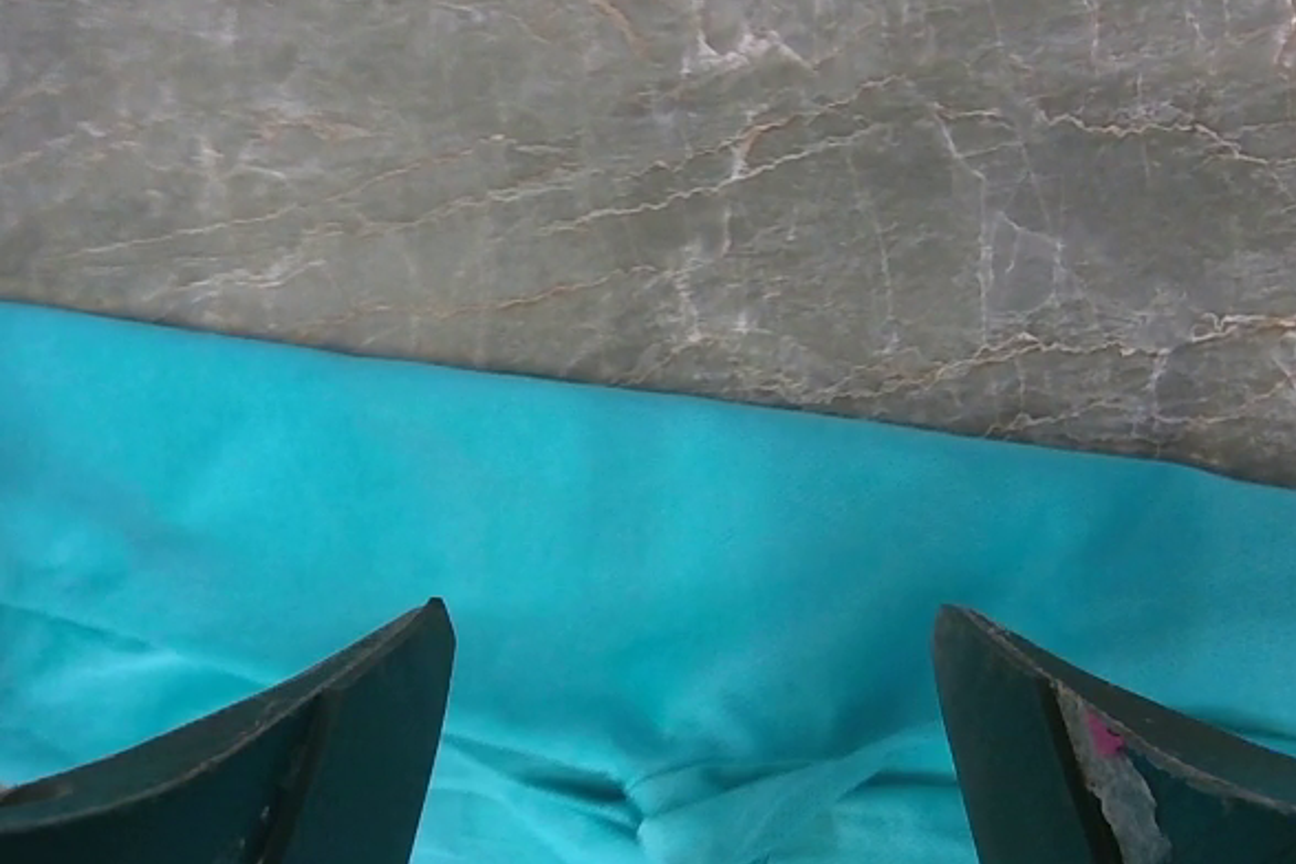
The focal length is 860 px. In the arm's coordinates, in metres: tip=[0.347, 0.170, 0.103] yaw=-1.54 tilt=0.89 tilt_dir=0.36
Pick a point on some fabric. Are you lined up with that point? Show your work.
Fabric: at (693, 827)
Where the gripper would land if it went straight down: (795, 583)
Gap right in the image ≈ -0.023 m
Gap up in the image ≈ -0.058 m
Image right, in the arm's axes = (cos(yaw), sin(yaw)) = (cos(-1.54), sin(-1.54)) = (0.031, -1.000)
Image up, in the arm's axes = (-sin(yaw), cos(yaw)) = (1.000, 0.031)
Move = gap right × image right + gap up × image up = -0.023 × (0.031, -1.000) + (-0.058) × (1.000, 0.031) = (-0.059, 0.021) m
Target = tip + move = (0.347, 0.170) + (-0.059, 0.021) = (0.288, 0.191) m
Length of the move = √((-0.059)² + 0.021²) = 0.063 m
Lined up (within 0.02 m)? 0.063 ≥ 0.02, so no
